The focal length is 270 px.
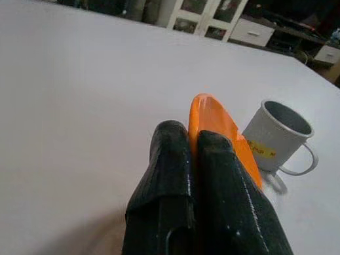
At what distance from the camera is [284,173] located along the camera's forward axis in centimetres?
39.2

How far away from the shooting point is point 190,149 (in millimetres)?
82

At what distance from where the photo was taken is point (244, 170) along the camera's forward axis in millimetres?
70

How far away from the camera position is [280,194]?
1.150 ft

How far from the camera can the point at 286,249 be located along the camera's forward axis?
0.202 feet

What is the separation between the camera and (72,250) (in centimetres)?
20.1

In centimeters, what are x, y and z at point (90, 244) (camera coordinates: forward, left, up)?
(21.0, 6.2, -9.0)

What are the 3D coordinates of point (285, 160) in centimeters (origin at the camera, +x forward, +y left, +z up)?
(36.6, -15.8, -4.5)

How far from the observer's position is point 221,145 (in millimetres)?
79

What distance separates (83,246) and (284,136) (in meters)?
0.26

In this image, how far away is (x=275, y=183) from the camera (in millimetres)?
366
